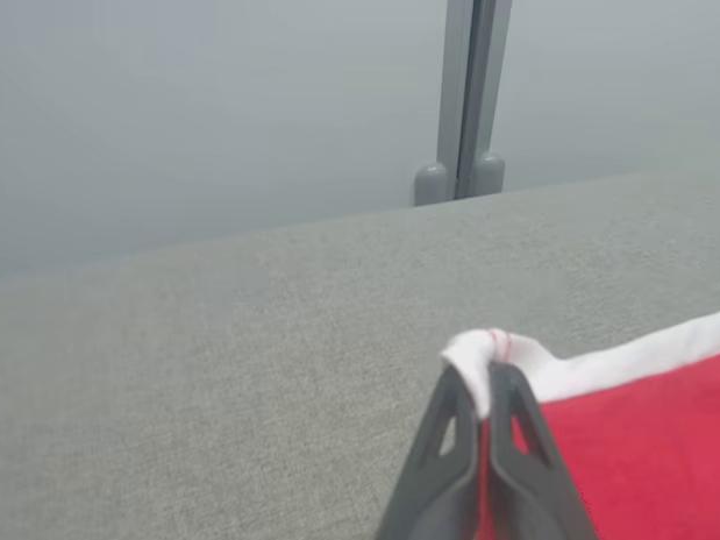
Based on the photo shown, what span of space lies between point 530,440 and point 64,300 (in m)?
0.27

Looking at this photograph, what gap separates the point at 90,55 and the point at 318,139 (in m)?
0.19

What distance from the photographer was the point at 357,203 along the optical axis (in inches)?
25.96

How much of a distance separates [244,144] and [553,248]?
1.179 feet

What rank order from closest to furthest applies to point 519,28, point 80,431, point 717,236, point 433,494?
point 433,494
point 80,431
point 717,236
point 519,28

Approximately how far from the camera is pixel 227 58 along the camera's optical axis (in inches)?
21.11

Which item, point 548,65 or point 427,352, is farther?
point 548,65

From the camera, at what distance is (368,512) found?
188 millimetres

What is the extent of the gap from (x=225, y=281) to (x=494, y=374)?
225mm

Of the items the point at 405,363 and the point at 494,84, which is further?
the point at 494,84

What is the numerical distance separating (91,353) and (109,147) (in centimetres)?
33.2

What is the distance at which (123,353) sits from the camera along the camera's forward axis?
0.856 ft

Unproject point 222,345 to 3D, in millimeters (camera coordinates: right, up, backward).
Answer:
(-57, -33, -261)

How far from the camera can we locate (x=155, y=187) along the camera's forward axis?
0.58m

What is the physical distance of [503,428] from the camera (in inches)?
3.29

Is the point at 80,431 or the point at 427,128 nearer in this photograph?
the point at 80,431

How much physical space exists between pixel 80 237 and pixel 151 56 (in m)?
0.18

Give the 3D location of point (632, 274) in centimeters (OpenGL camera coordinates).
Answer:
(14.5, 0.0, -28.8)

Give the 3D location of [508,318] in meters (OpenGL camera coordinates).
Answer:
(0.069, -0.022, -0.262)

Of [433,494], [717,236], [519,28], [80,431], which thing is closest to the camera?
[433,494]

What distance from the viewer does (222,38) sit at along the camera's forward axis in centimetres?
52.7

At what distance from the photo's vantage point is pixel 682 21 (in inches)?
25.24

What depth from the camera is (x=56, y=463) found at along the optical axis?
21.6 centimetres
